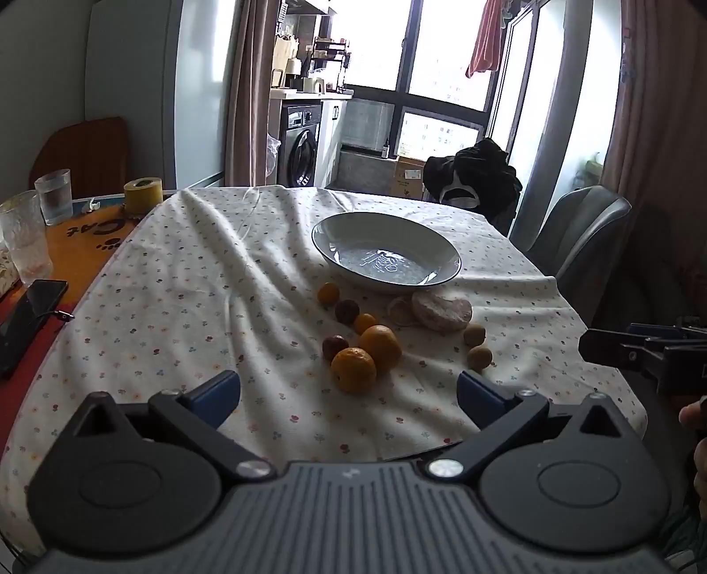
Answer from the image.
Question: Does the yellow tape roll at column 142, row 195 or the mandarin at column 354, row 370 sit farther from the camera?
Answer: The yellow tape roll.

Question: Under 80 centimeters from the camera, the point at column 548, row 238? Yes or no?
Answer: No.

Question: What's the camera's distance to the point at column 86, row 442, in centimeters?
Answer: 5.3 centimeters.

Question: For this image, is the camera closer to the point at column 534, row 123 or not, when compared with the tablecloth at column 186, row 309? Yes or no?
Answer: No.

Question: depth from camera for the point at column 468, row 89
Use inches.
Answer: 91.1 inches.

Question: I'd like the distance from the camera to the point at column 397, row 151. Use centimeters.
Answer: 280.6 centimeters.

